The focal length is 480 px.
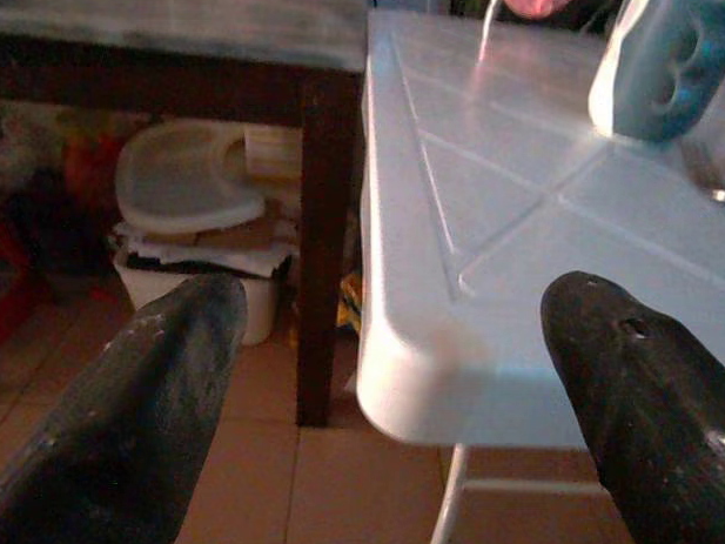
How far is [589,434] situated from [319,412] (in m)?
0.82

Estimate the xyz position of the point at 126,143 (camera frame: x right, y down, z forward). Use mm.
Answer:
(-495, -268, 993)

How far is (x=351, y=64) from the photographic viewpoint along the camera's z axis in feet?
1.66

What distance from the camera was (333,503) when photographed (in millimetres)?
801

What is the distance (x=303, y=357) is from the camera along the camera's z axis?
0.79 m

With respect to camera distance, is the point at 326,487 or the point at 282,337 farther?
the point at 282,337

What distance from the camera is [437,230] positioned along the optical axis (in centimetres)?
21.7

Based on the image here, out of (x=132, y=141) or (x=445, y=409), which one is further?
(x=132, y=141)

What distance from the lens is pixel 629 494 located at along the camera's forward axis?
2.78 inches

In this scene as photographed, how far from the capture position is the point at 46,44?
1.620 ft

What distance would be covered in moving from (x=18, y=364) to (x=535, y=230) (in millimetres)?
1054

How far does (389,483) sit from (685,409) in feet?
2.77

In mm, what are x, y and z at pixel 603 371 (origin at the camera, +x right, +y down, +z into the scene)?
(40, 16, 77)

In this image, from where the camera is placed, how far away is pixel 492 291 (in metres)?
0.18

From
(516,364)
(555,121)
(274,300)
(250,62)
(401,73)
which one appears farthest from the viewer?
(274,300)

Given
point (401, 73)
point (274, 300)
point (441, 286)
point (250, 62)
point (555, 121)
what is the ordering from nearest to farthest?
point (441, 286), point (555, 121), point (401, 73), point (250, 62), point (274, 300)

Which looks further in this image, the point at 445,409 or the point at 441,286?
the point at 441,286

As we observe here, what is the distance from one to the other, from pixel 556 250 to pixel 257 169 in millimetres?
871

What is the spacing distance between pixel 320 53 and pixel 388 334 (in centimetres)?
42.9

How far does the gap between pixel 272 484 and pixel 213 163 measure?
2.148ft

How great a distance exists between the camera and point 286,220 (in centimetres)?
95.8

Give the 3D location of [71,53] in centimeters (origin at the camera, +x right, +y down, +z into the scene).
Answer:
(-30.9, -23.2, 50.2)

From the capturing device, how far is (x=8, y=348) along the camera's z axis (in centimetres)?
95.0
